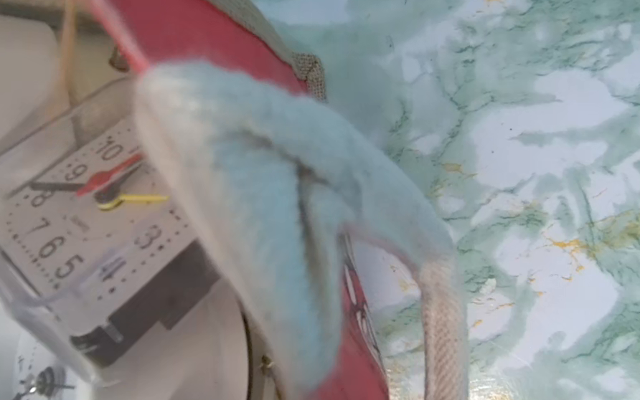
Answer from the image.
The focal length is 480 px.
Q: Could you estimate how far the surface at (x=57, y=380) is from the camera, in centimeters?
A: I'd estimate 13.5 centimeters.
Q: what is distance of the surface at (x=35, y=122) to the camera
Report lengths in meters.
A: It's roughly 0.135 meters from the lens.
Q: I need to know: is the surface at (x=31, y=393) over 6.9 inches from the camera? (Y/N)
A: N
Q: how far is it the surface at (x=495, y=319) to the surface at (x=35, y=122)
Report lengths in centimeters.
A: Somewhere around 25.8 centimeters.
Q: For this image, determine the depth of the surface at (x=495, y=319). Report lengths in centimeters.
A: 29.1 centimeters, roughly.
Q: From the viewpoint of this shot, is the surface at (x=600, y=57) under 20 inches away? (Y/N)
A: Y
